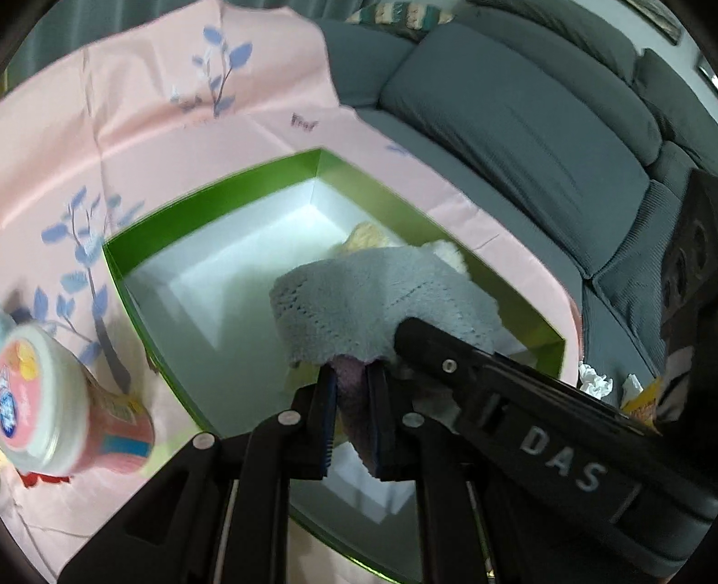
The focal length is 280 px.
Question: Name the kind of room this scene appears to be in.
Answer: a living room

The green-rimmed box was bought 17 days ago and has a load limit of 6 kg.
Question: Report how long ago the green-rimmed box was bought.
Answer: 17 days ago

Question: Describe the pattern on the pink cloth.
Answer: blue leafy branches

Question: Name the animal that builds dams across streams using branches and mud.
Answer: beaver

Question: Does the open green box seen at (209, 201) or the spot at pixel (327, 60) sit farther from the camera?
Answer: spot at pixel (327, 60)

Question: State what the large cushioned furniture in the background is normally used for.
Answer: sitting on

